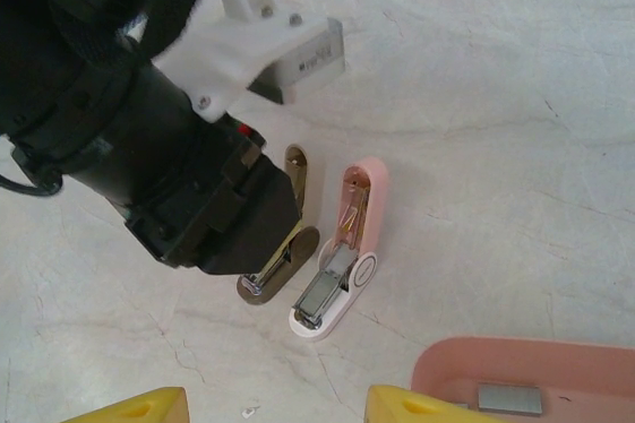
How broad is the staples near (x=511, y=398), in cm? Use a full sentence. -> The staples near (x=511, y=398) has a width of 1.3 centimetres.
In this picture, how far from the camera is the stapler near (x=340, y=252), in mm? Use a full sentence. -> The stapler near (x=340, y=252) lies at roughly 273 millimetres from the camera.
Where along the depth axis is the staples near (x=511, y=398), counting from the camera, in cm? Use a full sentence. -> Along the camera's viewing axis, the staples near (x=511, y=398) is 21.1 centimetres out.
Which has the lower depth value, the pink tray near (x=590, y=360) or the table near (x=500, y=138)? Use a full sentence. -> Comparing the pink tray near (x=590, y=360) with the table near (x=500, y=138), the nearer to the camera is the pink tray.
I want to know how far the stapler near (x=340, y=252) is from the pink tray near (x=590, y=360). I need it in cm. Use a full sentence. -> distance from the stapler near (x=340, y=252) to the pink tray near (x=590, y=360) is roughly 13.4 centimetres
